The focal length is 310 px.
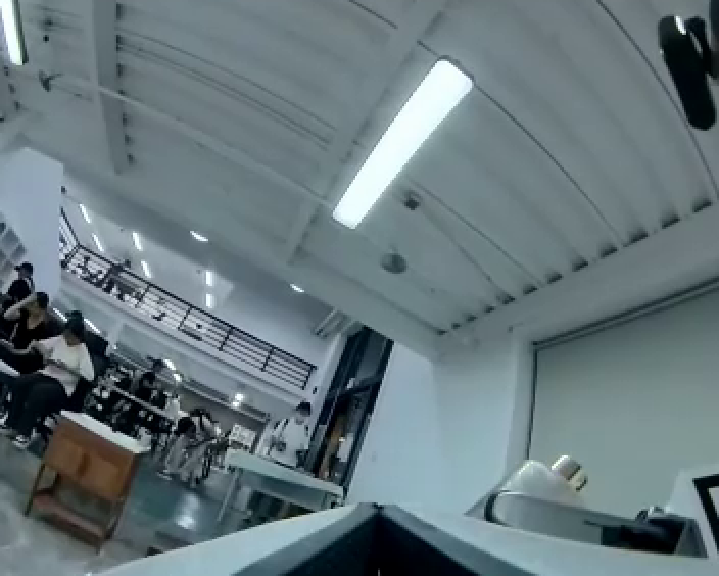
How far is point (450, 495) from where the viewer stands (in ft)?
6.93

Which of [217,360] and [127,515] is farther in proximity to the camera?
[217,360]

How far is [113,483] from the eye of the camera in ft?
4.82

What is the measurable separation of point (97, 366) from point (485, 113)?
380.2 centimetres

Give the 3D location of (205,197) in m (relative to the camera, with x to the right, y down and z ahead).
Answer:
(-1.511, -0.936, 2.930)

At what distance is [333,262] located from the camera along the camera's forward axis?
3139mm

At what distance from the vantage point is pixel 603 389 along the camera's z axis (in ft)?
5.79

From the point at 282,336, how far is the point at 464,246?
3.83m

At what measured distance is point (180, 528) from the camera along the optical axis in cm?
180.5

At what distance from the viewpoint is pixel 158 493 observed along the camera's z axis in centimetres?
244.6

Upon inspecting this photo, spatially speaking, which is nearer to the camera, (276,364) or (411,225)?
(411,225)

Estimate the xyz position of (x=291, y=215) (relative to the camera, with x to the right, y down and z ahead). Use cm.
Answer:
(-61.0, -65.9, 278.4)

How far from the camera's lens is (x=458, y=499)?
2.01m

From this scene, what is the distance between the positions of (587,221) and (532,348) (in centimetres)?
123.4

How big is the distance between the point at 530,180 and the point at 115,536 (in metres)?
3.92

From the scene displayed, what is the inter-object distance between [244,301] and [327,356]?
179.8 cm

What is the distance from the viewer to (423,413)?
310.4cm

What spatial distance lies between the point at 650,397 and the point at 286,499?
3.51m

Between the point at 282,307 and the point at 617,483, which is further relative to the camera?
the point at 282,307

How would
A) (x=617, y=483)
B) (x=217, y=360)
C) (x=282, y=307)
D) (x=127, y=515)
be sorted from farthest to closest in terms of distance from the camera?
(x=282, y=307) → (x=217, y=360) → (x=127, y=515) → (x=617, y=483)

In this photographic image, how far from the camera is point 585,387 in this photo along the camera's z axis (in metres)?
1.90

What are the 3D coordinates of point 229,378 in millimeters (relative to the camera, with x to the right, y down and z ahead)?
(-2224, 1478, 4866)

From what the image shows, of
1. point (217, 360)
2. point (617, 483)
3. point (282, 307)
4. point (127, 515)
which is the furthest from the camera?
point (282, 307)
